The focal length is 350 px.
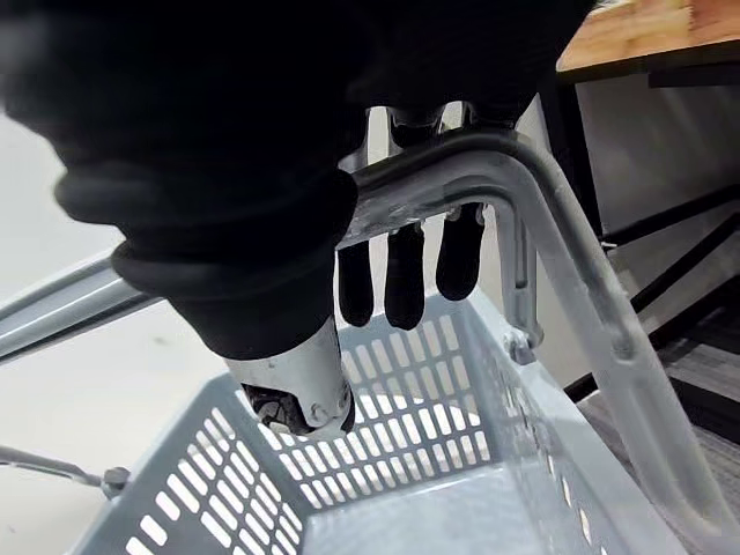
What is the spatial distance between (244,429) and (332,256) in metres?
0.324

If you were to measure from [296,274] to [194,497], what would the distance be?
300 mm

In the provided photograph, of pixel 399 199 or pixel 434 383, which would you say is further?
pixel 434 383

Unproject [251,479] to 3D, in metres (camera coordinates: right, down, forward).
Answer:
(-0.107, 0.185, 0.343)

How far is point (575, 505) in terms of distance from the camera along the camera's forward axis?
0.153m

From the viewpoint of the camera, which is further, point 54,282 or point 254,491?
point 254,491

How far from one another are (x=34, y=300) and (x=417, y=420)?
31.0cm

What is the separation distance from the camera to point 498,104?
6.3 cm

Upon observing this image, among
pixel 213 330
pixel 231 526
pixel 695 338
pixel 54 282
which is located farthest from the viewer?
pixel 695 338

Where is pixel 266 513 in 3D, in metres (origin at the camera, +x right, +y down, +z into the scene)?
(-0.092, 0.220, 0.344)

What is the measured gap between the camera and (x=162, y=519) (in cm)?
25.0

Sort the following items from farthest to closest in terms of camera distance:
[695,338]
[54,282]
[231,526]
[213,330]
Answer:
[695,338]
[231,526]
[54,282]
[213,330]

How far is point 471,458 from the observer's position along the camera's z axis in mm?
352

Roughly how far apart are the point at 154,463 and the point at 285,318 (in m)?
0.264

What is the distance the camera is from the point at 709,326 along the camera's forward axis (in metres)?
0.832

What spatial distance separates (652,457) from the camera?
0.284 feet

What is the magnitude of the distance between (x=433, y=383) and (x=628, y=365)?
10.49 inches

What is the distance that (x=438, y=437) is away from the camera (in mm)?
350

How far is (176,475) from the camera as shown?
27.3 cm

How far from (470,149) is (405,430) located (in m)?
0.325

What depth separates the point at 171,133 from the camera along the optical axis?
45 mm

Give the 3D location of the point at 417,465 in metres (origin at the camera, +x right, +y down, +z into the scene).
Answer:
(0.059, 0.180, 0.360)
